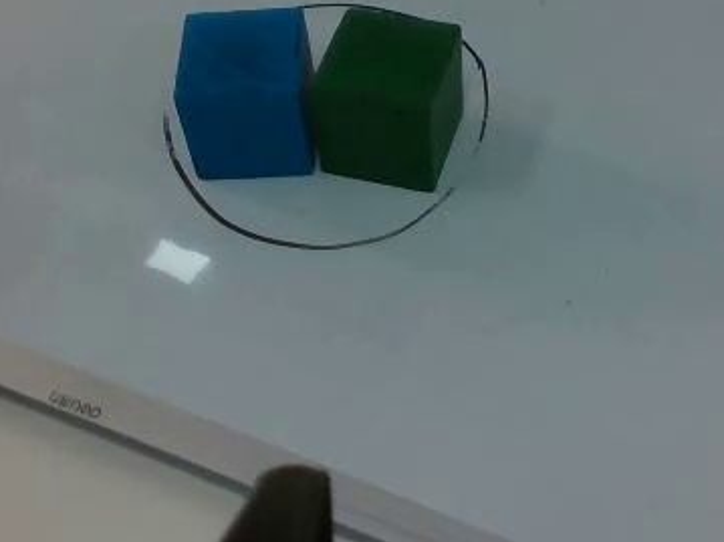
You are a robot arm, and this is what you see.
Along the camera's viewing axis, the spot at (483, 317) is 0.457 metres out.
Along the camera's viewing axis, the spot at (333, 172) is 0.500 metres out.
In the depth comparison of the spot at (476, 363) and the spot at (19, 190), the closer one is the spot at (476, 363).
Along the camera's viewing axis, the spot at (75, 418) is 0.448 metres out.
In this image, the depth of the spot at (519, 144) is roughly 0.509 metres.
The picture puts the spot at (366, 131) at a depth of 0.475 metres.
